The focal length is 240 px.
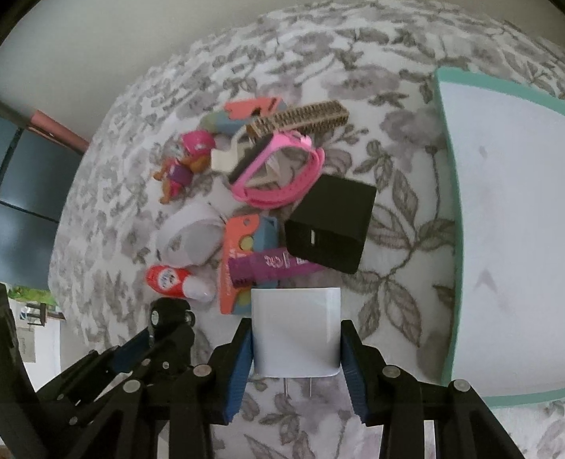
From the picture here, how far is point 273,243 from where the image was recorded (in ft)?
0.546

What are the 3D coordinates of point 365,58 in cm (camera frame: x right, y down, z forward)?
(8.4, -18.8, 20.3)

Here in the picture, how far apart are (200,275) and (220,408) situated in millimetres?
154

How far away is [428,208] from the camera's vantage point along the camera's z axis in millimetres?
141

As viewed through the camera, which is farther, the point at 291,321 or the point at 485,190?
the point at 485,190

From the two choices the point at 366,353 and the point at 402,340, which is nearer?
the point at 366,353

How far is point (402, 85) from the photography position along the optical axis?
0.177m

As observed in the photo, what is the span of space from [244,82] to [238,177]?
189 mm

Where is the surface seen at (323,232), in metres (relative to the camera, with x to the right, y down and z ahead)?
(0.020, 0.001, 0.120)

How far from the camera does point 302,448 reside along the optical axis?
0.394 ft

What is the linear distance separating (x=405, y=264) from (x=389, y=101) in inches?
5.61

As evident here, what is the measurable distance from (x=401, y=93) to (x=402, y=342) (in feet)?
0.662

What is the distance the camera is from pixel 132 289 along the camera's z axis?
9.40 inches

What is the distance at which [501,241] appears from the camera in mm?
110

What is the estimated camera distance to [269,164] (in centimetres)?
18.3

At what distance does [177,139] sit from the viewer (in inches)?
11.22

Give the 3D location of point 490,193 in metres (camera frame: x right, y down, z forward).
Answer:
(0.141, -0.031, 0.121)

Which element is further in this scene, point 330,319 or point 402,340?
point 402,340

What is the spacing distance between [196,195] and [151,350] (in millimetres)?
154

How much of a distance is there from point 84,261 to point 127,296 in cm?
19.7

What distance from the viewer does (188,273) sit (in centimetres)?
19.1

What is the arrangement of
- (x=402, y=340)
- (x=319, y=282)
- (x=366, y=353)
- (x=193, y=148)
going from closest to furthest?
(x=366, y=353), (x=402, y=340), (x=319, y=282), (x=193, y=148)

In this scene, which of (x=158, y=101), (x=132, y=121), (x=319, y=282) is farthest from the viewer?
(x=132, y=121)
